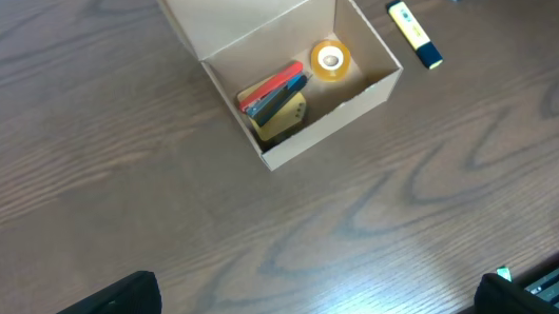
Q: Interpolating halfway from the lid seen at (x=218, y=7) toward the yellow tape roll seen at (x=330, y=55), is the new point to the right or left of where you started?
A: Right.
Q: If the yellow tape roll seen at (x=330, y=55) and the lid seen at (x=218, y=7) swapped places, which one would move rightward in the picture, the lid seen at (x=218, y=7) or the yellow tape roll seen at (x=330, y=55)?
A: The lid.
